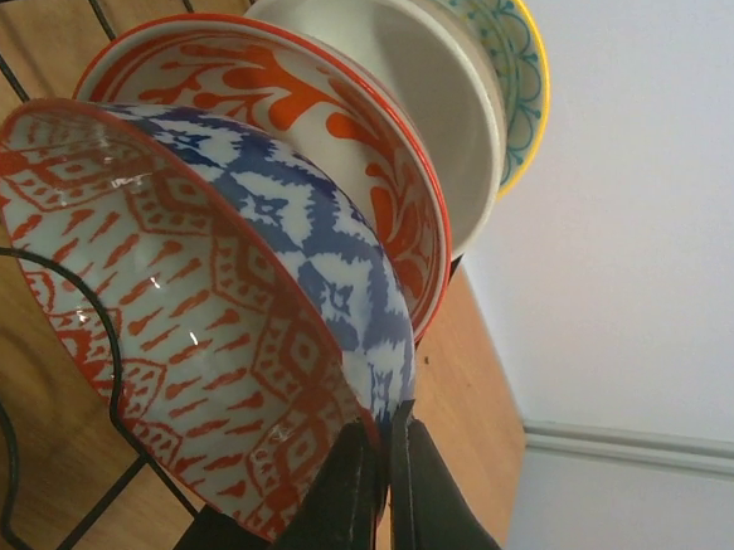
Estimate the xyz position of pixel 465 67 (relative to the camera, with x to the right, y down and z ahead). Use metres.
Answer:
(0.030, -0.063, 0.148)

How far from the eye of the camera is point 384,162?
132mm

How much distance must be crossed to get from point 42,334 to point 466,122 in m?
0.149

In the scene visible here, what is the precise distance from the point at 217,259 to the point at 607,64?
0.934 ft

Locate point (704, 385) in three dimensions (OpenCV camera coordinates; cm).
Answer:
(31.8, 10.5, 45.8)

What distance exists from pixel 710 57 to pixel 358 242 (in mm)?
307

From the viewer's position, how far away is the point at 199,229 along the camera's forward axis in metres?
0.143

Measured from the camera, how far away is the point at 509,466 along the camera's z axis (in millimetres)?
525

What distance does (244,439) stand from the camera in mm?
144

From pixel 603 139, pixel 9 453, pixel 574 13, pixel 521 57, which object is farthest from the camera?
pixel 603 139

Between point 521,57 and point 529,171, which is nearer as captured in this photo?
point 521,57

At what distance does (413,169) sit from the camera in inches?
4.84

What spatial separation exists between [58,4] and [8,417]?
12.9cm

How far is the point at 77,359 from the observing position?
147mm

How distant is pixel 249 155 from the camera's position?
0.082m

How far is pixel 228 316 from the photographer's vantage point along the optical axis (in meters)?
0.148

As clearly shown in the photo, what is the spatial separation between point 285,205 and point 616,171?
340 mm

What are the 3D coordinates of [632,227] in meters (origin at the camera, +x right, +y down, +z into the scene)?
(0.205, -0.037, 0.377)

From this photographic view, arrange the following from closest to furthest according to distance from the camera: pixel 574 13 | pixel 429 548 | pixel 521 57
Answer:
1. pixel 429 548
2. pixel 521 57
3. pixel 574 13

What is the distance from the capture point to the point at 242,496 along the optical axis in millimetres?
139

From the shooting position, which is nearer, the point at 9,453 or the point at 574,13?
the point at 9,453

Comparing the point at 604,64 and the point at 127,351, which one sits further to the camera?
the point at 604,64

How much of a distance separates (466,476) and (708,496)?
273mm
